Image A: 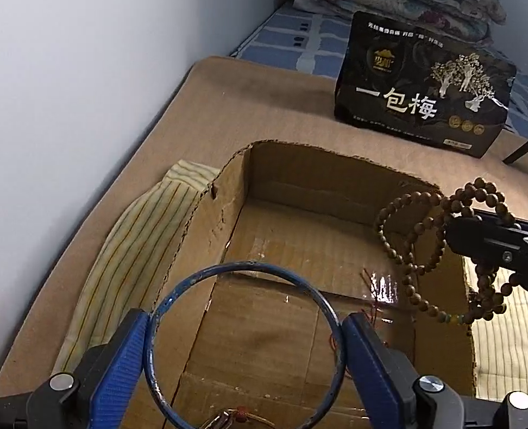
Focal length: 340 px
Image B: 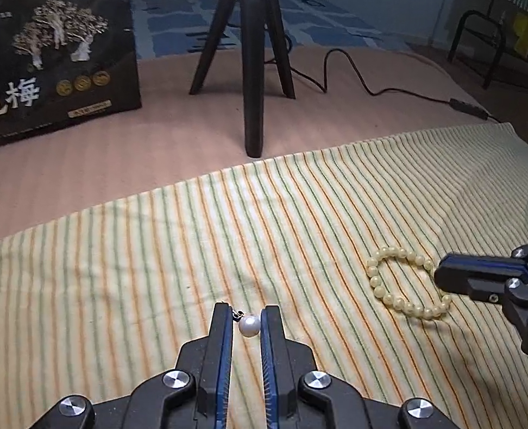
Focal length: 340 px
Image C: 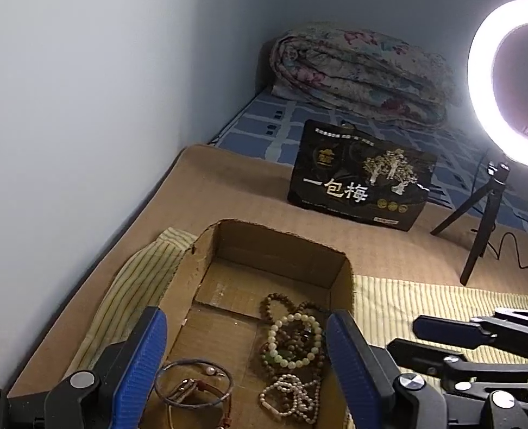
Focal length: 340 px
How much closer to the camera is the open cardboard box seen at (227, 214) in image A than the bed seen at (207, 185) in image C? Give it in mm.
318 millimetres
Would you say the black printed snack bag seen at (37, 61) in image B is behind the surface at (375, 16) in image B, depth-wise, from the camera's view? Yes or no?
no
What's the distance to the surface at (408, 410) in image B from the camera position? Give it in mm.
62 millimetres
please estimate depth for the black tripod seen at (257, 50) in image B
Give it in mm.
257 millimetres
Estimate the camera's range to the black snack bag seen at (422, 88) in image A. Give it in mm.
363 millimetres
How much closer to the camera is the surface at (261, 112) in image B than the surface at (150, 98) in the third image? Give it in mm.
166 millimetres
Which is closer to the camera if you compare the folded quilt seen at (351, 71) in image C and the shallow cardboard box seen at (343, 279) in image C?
the shallow cardboard box
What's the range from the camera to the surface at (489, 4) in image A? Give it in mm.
714 millimetres
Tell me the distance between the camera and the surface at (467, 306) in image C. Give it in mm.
423 millimetres
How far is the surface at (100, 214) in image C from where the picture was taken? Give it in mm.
394 millimetres
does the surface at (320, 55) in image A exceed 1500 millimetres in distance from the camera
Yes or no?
no
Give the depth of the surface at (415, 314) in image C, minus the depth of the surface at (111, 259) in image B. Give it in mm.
199 millimetres
